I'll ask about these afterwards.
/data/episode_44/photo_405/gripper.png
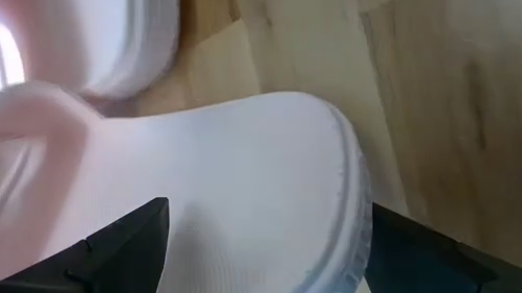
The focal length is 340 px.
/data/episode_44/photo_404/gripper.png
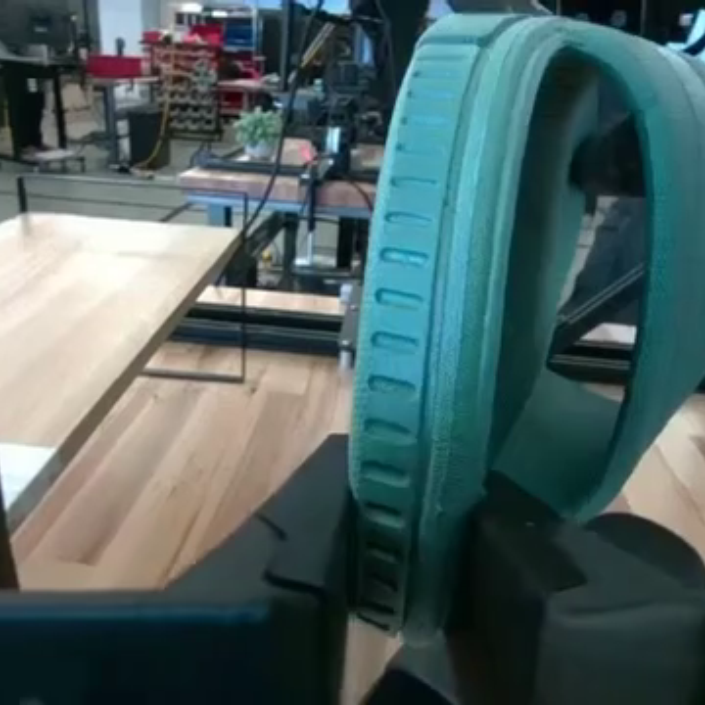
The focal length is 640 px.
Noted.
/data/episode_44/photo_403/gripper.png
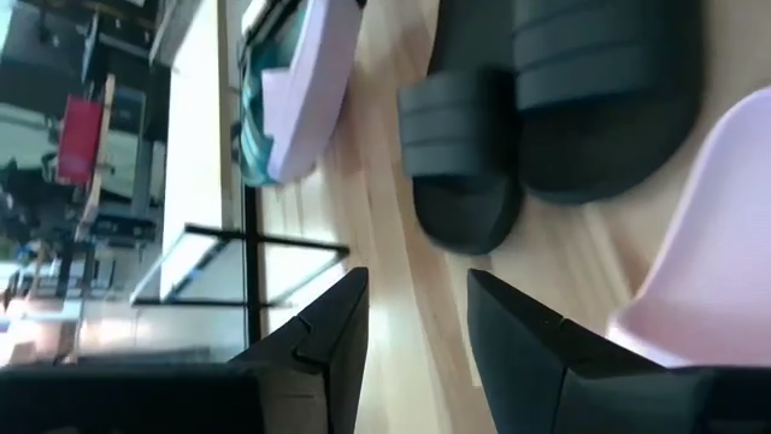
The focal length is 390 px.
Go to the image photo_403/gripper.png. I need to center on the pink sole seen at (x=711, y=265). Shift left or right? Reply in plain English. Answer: Looks like right.
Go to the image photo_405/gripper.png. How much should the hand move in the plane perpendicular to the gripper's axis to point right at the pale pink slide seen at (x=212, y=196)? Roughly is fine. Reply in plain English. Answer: Adjust 18 millimetres to the left and 5 millimetres up.
